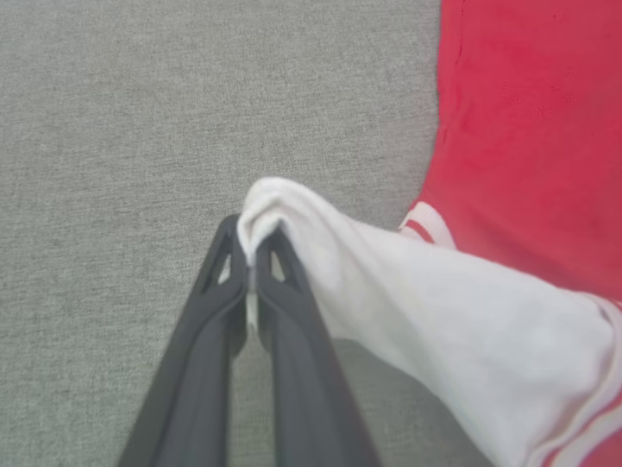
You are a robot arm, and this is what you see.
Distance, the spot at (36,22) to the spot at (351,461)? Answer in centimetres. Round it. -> 31 cm
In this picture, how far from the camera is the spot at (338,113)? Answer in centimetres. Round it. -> 21 cm
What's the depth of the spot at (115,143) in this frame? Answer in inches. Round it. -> 8 in
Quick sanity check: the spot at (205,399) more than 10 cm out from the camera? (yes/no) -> no
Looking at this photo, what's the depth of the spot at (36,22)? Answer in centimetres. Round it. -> 25 cm
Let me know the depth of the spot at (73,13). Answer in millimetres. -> 252 mm
